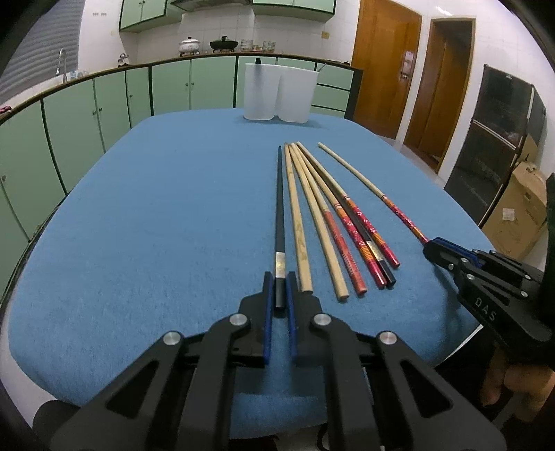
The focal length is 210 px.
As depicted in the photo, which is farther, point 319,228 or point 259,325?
point 319,228

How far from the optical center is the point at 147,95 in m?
1.585

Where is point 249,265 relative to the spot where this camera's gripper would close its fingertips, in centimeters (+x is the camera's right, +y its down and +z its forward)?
(-1.9, -1.0, 0.7)

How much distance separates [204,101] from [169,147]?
6.520 feet

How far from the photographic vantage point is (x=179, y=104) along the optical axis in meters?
1.767

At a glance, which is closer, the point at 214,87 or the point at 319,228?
the point at 319,228

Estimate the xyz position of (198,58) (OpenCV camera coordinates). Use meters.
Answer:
(-0.769, -1.617, 1.449)

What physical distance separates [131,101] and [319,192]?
213.0 cm

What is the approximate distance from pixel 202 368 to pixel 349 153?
13.29 inches

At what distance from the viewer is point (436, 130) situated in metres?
2.213

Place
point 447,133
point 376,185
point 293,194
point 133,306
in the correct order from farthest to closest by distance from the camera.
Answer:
point 447,133
point 376,185
point 293,194
point 133,306

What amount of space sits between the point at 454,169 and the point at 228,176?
1.764 m

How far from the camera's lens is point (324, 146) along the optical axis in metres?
0.309

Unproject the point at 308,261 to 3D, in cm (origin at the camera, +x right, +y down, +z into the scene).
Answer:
(2.0, 2.3, 14.6)

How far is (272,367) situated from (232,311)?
3.9 centimetres

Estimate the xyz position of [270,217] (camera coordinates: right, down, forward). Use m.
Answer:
(-0.007, -0.008, 0.175)

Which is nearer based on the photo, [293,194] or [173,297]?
[173,297]

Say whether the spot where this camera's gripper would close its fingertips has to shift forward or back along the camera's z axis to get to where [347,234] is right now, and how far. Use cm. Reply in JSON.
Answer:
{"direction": "forward", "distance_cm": 4.0}

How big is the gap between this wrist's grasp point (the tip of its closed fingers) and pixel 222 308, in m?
0.038

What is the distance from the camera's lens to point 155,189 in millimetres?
191

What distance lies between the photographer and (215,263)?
0.135 metres

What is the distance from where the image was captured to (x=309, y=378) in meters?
0.087

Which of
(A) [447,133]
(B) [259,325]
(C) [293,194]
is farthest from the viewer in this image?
(A) [447,133]

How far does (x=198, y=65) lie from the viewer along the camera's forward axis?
1.498 metres

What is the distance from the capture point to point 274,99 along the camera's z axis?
38.2 centimetres

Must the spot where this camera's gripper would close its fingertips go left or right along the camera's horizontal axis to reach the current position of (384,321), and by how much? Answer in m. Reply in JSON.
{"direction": "right", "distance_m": 0.067}

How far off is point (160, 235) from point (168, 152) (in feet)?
0.559
